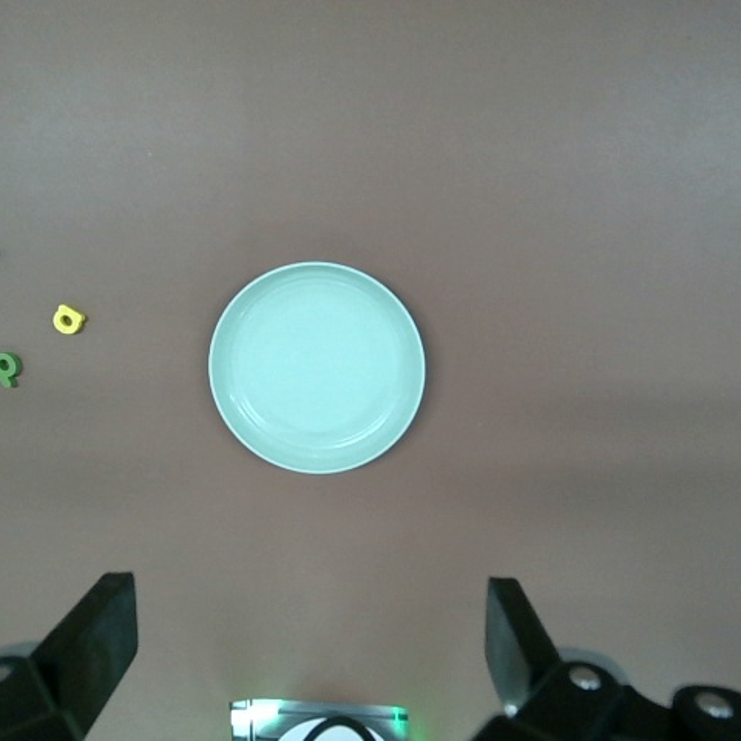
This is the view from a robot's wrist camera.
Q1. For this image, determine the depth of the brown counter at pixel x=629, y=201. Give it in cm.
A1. 52.7 centimeters

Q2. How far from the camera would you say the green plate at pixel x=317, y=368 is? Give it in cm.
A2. 56.6 centimeters

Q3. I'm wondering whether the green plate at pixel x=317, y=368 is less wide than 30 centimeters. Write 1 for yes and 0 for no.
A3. 1

